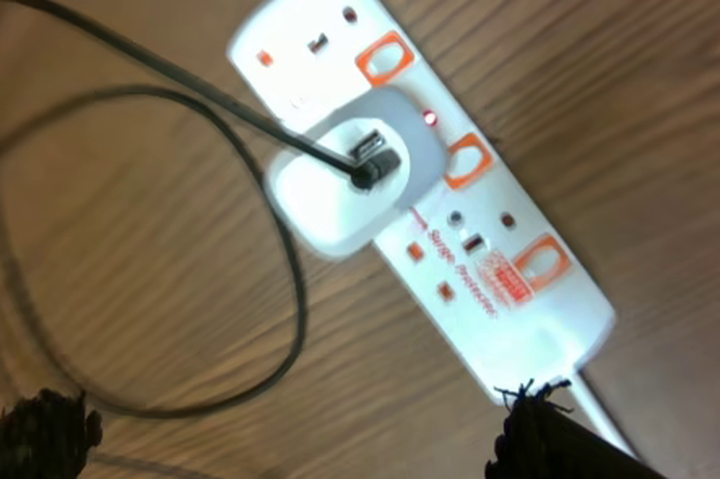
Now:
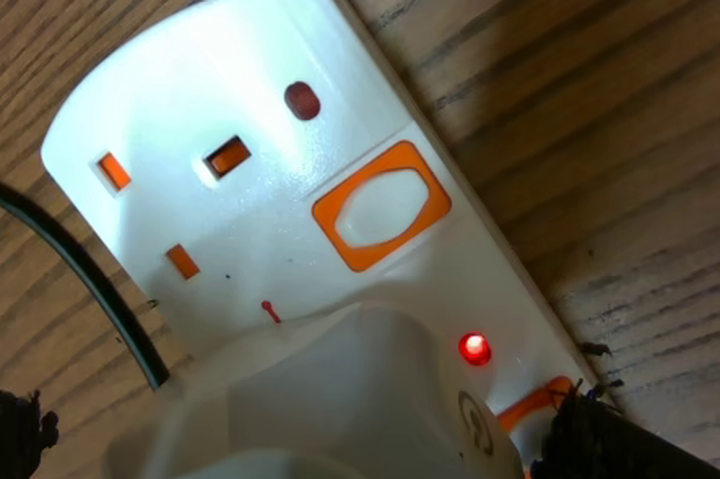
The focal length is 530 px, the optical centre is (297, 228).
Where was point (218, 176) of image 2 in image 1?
[313, 51]
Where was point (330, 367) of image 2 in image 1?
[369, 96]
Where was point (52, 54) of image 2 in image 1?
[220, 21]
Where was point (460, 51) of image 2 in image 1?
[416, 0]
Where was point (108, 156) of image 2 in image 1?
[261, 51]
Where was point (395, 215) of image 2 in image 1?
[391, 61]
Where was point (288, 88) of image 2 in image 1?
[344, 10]
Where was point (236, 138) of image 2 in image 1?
[322, 34]
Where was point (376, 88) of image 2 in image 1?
[380, 9]
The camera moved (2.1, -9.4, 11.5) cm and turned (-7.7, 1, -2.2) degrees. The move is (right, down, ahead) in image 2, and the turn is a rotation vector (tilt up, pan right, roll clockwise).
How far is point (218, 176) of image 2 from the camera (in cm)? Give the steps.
Same point in image 1: (313, 51)
Lens distortion: small
Corrected for the turn = (313, 51) rotated by (7.7, -1, 2.2) degrees = (313, -32)
Parallax in y = -32 - 176 = -208 px
Pixels from centre = -32 - 228 = -260 px
Depth = (focal length * move down - pixels from centre * move ahead) / parallax = (530 * (-9.4) - (-260) * 11.5) / (-208) = (-4982 - (-2990)) / (-208) = -1992 / (-208) = 9.6 cm
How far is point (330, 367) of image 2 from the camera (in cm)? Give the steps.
Same point in image 1: (369, 96)
Lens distortion: small
Corrected for the turn = (369, 96) rotated by (7.7, -1, 2.2) degrees = (369, 21)
Parallax in y = 21 - 367 = -346 px
Pixels from centre = 21 - 228 = -207 px
Depth = (focal length * move down - pixels from centre * move ahead) / parallax = (530 * (-9.4) - (-207) * 11.5) / (-346) = (-4982 - (-2380.5)) / (-346) = -2601.5 / (-346) = 7.5 cm
